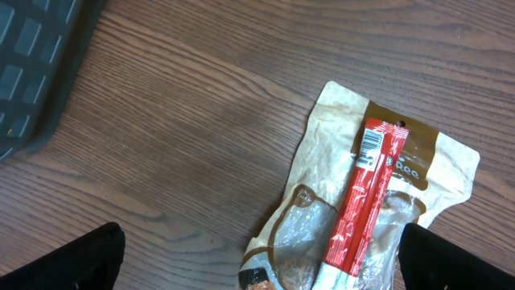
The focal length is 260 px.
Operator: How far left or right should I steer the arm to line up with the packet located at (430, 185)? (Unit: millimeters) No need to be exact.
Robot: 146 mm right
Operator: What is the remaining forward travel for the fingers to reach the packet located at (430, 185)? (Unit: millimeters) No need to be exact.
Robot: ~112 mm
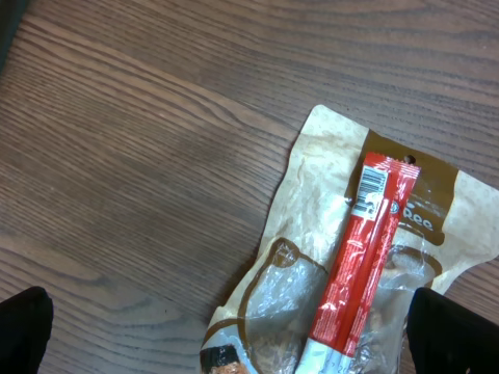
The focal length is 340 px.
Operator: How far left or right should I steer the arm to line up with the red stick pack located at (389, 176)? (Unit: millimeters) No need to be exact.
Robot: 104 mm right
Operator: What is the remaining forward travel for the fingers to reach the packet located at (447, 239)? (Unit: millimeters) No need to be exact.
Robot: ~113 mm
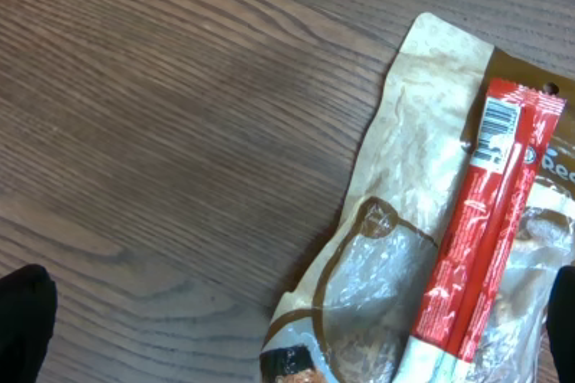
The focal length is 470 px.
Operator: How far left or right should I steer the arm to line up with the red stick pack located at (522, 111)? (Unit: millimeters) No need to be exact.
Robot: 104 mm right
Operator: What is the remaining forward travel for the fingers to reach the red stick pack? (Unit: millimeters) No need to be exact.
Robot: ~125 mm
